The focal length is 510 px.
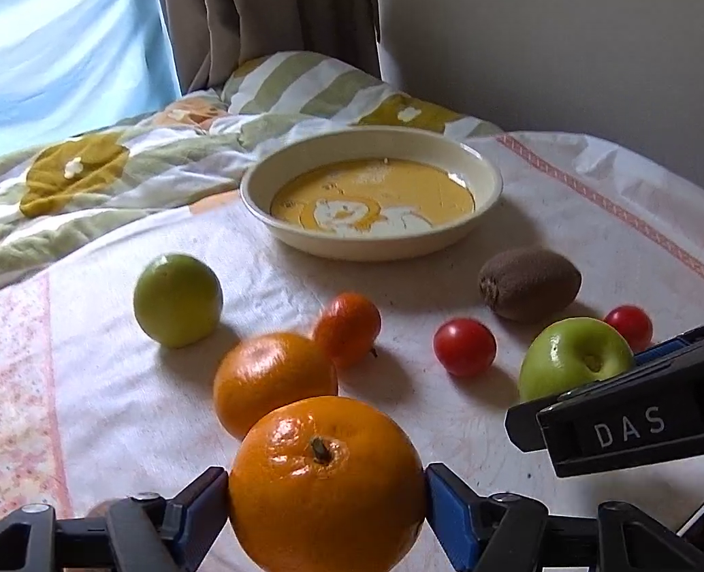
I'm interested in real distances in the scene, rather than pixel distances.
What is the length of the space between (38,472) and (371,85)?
109.6 centimetres

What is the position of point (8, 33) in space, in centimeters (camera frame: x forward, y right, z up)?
(109.9, -97.0, 78.9)

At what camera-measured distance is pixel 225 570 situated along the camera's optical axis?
18.4 centimetres

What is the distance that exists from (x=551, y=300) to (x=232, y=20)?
3.974 feet

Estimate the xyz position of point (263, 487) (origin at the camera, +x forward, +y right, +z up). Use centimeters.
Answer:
(12.2, -2.3, -5.1)

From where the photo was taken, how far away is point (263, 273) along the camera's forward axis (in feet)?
1.14

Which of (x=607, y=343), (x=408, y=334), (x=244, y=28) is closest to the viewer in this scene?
(x=607, y=343)

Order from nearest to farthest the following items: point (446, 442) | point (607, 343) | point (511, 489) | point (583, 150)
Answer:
point (607, 343) → point (511, 489) → point (446, 442) → point (583, 150)

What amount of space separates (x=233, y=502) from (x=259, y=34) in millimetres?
1332

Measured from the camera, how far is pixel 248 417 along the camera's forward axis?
0.21 meters

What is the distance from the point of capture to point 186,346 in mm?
294

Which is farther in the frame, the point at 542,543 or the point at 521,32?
the point at 521,32

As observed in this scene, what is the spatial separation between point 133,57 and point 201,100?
1.221 ft

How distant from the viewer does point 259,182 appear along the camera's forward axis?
40.7cm

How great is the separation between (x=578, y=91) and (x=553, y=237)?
0.75 meters

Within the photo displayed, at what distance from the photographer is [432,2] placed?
3.951ft

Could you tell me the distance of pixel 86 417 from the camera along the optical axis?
0.25 meters

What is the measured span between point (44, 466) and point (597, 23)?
1.08m

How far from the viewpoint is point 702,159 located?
2.417ft

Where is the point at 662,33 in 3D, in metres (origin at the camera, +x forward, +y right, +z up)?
(0.705, 0.552, 0.475)

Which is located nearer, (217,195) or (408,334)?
(408,334)

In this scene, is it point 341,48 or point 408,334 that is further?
point 341,48

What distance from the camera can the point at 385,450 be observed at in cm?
12.7
